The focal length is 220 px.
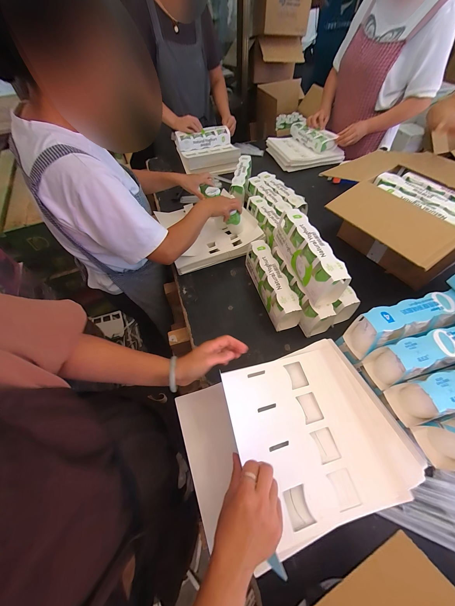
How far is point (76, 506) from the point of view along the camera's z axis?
217 millimetres

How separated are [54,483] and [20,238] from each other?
1.218m

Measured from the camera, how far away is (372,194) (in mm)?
639

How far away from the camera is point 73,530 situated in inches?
8.26

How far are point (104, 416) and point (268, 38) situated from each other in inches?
78.46

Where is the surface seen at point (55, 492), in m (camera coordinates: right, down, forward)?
(-0.156, 0.172, 0.204)

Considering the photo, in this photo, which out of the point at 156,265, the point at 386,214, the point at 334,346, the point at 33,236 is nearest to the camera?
the point at 334,346

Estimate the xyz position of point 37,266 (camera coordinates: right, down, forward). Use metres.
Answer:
(-0.937, -0.179, 1.109)

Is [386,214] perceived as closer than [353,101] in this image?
Yes

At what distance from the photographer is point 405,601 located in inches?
10.80

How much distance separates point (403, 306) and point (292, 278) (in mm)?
258

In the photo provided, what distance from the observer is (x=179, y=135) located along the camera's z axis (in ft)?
3.710

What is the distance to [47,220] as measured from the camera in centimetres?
53.0

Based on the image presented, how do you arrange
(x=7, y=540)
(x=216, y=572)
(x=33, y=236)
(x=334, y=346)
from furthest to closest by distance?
(x=33, y=236), (x=334, y=346), (x=216, y=572), (x=7, y=540)

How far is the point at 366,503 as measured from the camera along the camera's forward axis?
0.366 meters

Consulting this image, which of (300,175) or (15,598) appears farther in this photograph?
(300,175)

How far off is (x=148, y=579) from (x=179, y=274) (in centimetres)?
66.1

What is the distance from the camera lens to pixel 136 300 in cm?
79.1

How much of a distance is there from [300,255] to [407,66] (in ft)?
3.391

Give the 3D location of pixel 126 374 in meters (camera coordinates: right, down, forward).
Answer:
(-0.180, 0.127, 0.400)

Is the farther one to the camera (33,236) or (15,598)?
(33,236)

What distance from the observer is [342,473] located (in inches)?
15.27

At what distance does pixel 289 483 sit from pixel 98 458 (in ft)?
0.996
